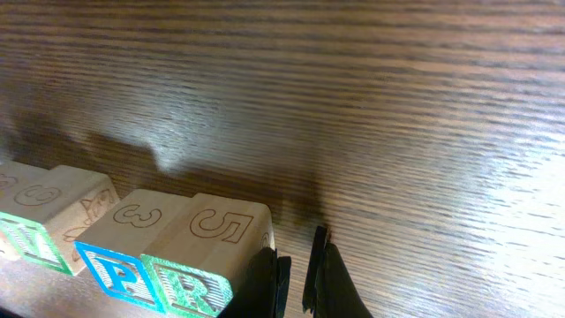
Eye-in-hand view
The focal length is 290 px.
point (60, 148) vs point (418, 294) closest: Point (418, 294)
camera-to-point (91, 91) distance: 100 millimetres
viewer distance to point (297, 225): 99 millimetres
farther item, point (418, 39) vs point (263, 185): Point (263, 185)
point (339, 73) depth from viewpoint: 69 millimetres
